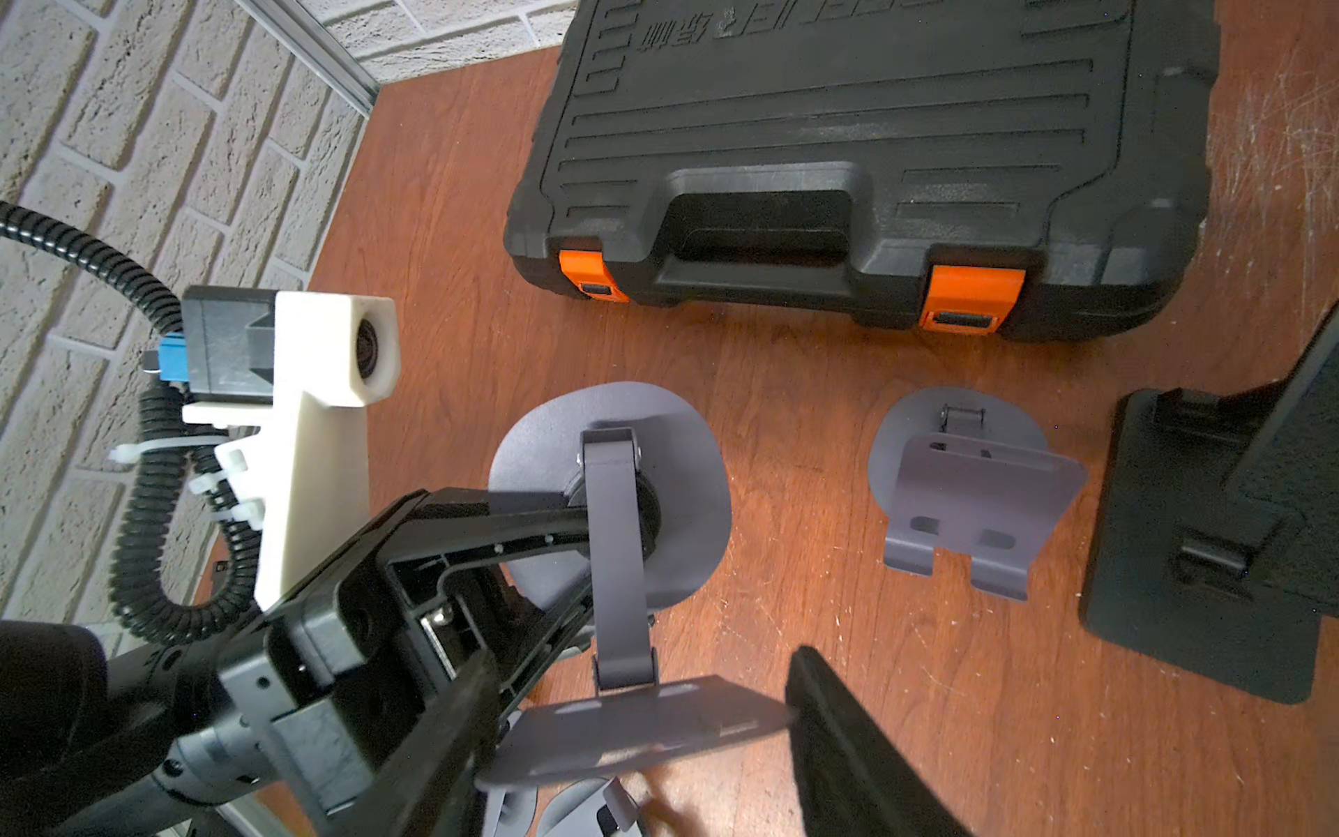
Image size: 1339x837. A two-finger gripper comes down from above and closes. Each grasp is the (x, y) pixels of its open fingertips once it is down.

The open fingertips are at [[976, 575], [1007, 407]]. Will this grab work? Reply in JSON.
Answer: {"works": true}

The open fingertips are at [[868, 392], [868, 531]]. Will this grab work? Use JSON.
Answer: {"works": false, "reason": "slips"}

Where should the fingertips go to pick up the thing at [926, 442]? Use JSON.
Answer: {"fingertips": [[863, 453], [1114, 490]]}

